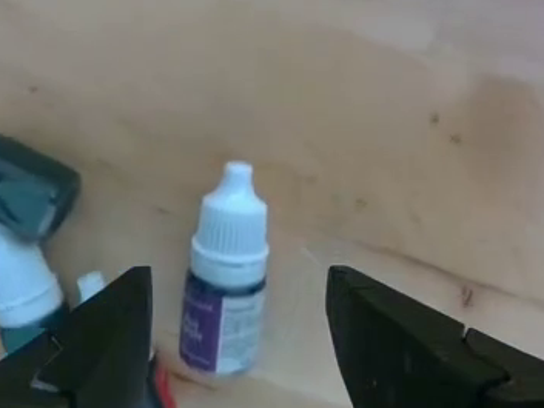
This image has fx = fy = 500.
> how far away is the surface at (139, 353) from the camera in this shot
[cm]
8.5cm or so.
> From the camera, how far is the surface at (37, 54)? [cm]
10.8cm, roughly.
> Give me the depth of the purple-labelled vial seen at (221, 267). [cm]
10.9cm.
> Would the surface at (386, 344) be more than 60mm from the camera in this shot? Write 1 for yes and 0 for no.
1
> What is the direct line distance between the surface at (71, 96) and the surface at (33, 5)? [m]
Estimated: 0.021m.
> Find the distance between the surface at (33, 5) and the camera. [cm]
Depth: 10.5cm.
